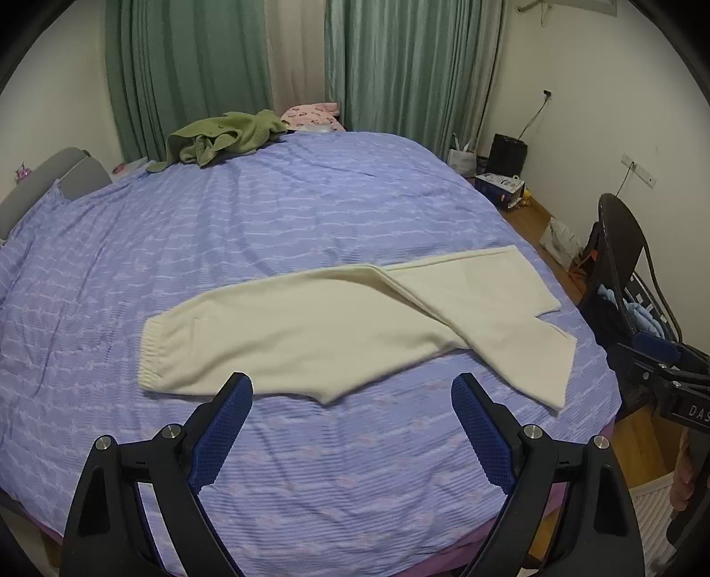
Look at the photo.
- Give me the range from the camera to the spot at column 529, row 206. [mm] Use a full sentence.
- The spot at column 529, row 206 lies at roughly 2016 mm from the camera.
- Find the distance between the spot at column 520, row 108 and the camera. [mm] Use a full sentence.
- The estimated depth of the spot at column 520, row 108 from the camera is 1675 mm.
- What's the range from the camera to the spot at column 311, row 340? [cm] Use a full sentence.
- Relative to the camera, the spot at column 311, row 340 sits at a depth of 44.7 cm.
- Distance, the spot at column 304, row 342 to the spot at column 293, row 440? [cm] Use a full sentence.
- The segment joining the spot at column 304, row 342 and the spot at column 293, row 440 has a length of 16.1 cm.
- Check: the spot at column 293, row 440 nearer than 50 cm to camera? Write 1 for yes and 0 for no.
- 1
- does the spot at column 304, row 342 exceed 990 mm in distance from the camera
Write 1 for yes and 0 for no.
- 0
